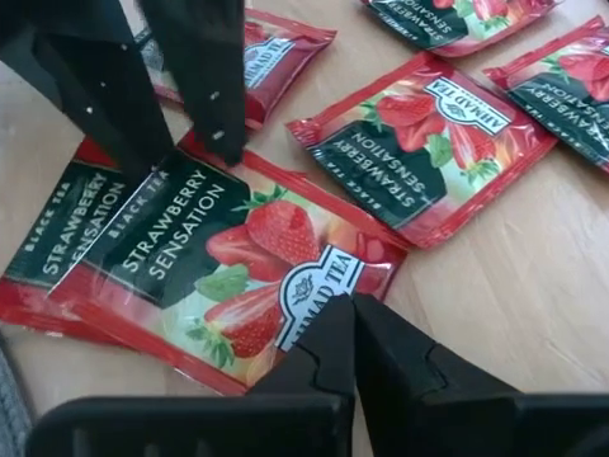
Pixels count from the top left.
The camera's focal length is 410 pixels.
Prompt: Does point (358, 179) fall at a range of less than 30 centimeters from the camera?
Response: yes

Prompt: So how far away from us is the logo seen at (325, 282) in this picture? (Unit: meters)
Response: 0.115 meters

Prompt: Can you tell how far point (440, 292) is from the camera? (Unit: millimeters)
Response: 119 millimeters

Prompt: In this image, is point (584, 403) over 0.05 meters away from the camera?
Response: no

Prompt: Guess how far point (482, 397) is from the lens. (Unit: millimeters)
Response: 41 millimeters

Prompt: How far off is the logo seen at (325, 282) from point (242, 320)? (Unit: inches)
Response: 1.0 inches

